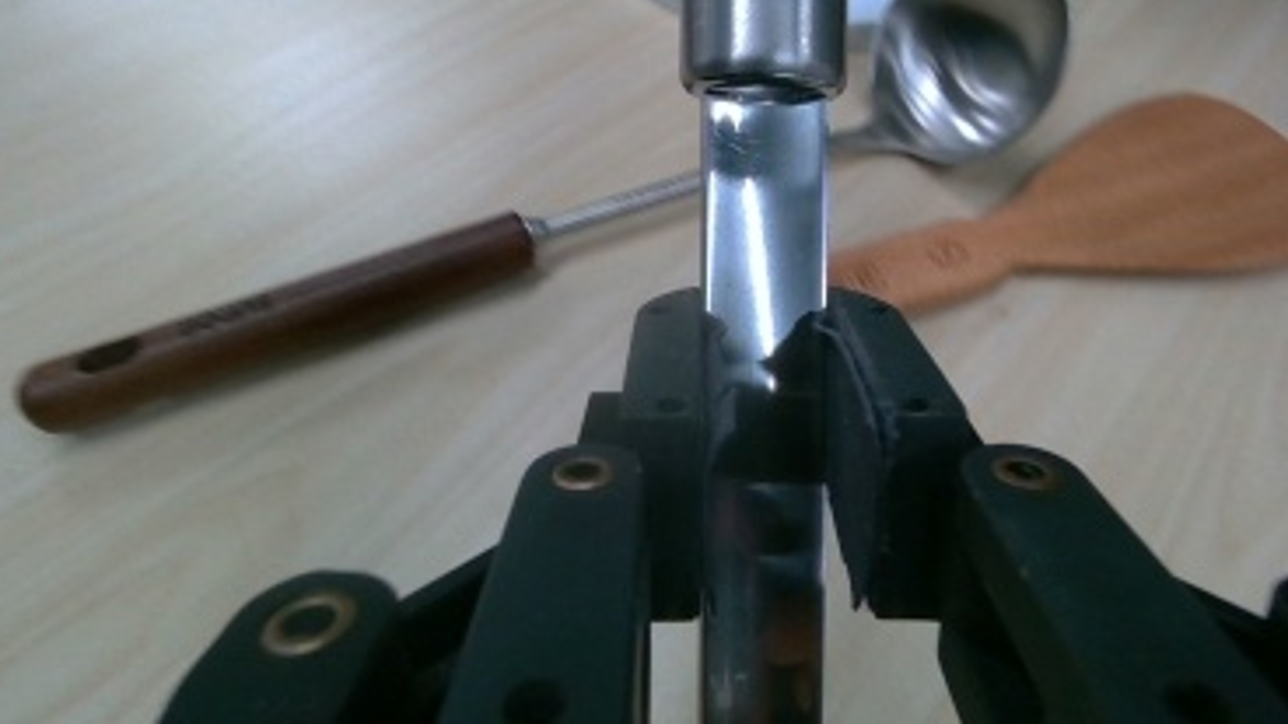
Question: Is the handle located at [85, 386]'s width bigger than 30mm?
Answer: no

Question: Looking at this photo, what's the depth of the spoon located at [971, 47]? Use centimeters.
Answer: 24.2

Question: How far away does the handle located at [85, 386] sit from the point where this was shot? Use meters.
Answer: 0.179

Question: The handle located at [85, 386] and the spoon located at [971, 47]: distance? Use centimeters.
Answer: 26.4

